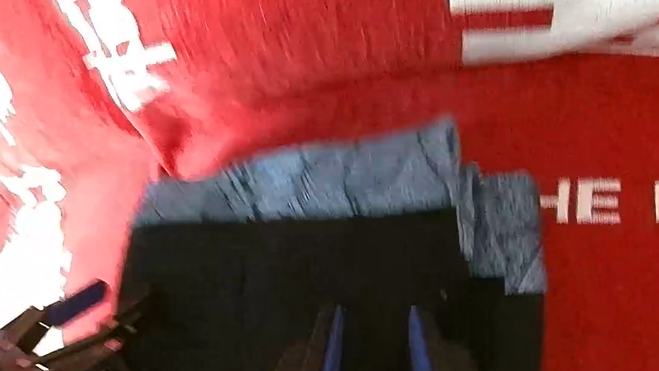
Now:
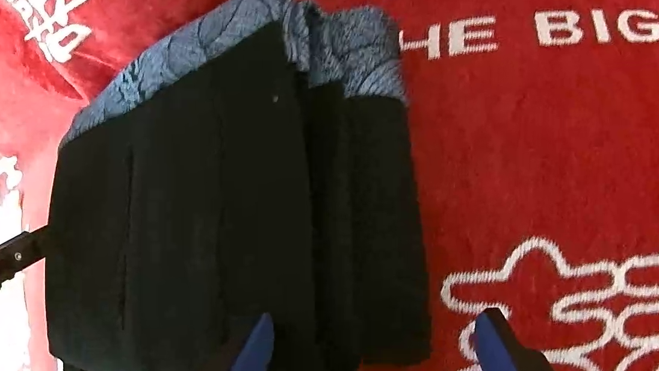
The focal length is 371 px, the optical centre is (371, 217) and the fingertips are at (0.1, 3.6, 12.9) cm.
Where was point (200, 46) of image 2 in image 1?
[345, 194]
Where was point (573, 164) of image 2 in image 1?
out of view
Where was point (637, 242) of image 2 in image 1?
out of view
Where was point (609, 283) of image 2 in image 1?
out of view
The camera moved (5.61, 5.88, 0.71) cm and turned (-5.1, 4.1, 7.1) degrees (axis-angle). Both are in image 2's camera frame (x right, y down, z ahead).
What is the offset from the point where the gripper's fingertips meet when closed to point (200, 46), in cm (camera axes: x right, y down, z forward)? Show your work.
Match in image 1: (345, 194)
Lens distortion: too large to triangulate
Estimated depth ≈ 16.5 cm
Right of the camera ≈ -9.0 cm
Down from the camera ≈ -9.0 cm
Offset = (right, down, depth) - fingertips = (-9.0, -9.0, 16.5) - (0.1, 3.6, 12.9) = (-9.1, -12.6, 3.6) cm
Would the fingertips close on that exact spot? no
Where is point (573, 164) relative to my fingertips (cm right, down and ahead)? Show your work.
Match in image 1: out of view, so can't triangulate
Estimated depth ≈ 14.6 cm
Right of the camera ≈ 9.0 cm
Down from the camera ≈ -2.4 cm
Offset = (right, down, depth) - fingertips = (9.0, -2.4, 14.6) - (0.1, 3.6, 12.9) = (8.9, -6.0, 1.7) cm
Would the fingertips close on that exact spot? no
